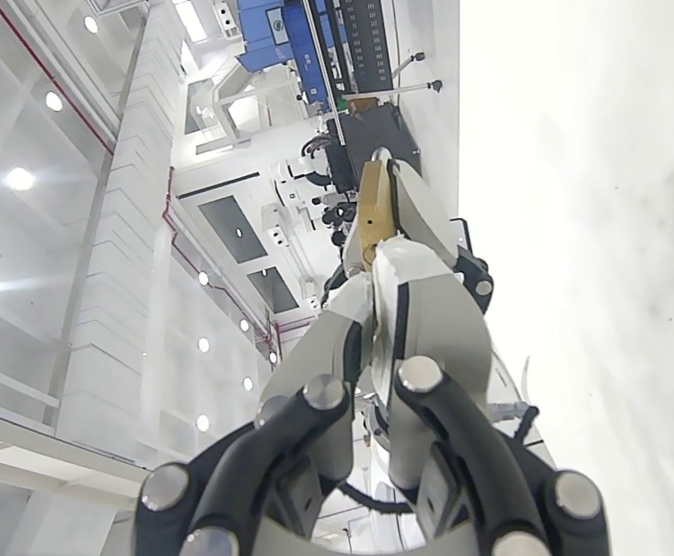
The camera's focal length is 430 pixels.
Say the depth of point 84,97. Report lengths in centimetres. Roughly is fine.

around 424 centimetres

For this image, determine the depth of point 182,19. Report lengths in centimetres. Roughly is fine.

around 531 centimetres

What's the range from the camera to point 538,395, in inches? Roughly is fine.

around 22 inches

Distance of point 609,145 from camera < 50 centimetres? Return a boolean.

true

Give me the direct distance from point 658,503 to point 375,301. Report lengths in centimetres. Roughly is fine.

around 39 centimetres

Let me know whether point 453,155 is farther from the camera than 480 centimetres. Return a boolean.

false

